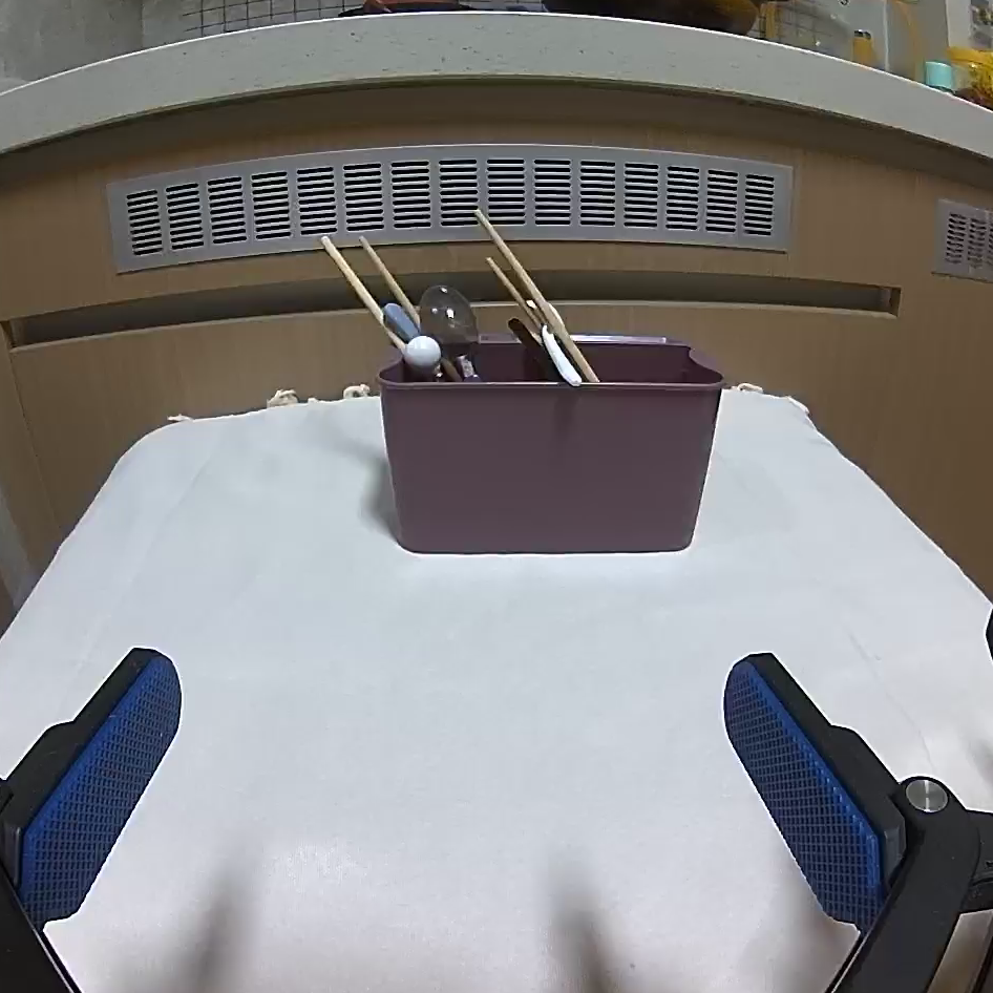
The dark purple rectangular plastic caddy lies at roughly 34.3 centimeters from the camera.
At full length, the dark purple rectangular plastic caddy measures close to 17.7 centimeters.
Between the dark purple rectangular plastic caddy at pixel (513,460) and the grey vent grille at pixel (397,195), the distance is 26.0 centimeters.
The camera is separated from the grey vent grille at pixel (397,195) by 47.9 centimeters.
